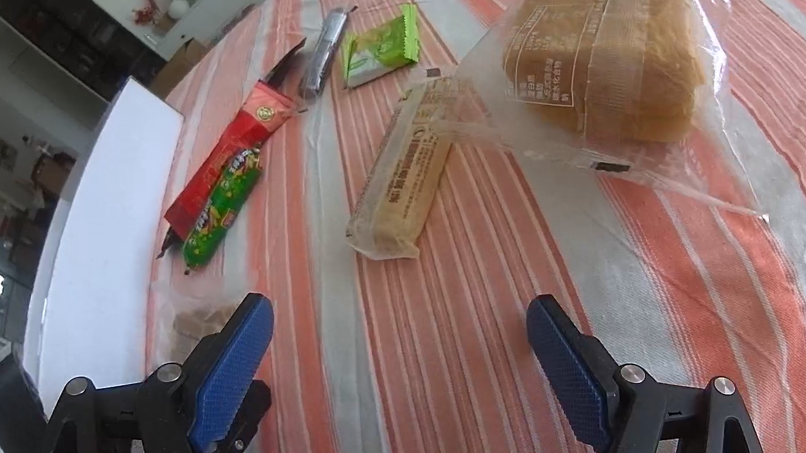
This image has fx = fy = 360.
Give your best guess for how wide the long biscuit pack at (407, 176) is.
I'd put it at 1.2 inches.
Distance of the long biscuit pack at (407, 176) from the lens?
Approximately 6.1 inches.
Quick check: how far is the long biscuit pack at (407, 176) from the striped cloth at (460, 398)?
Roughly 3.6 inches.
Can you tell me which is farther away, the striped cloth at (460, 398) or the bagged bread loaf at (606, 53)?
The striped cloth is the more distant one.
